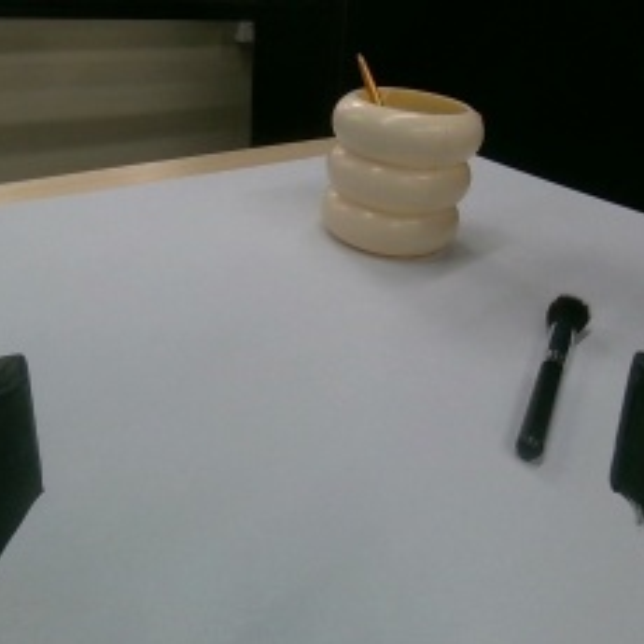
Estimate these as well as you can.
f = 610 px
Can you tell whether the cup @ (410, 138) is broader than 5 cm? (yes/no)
yes

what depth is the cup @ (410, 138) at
381 mm

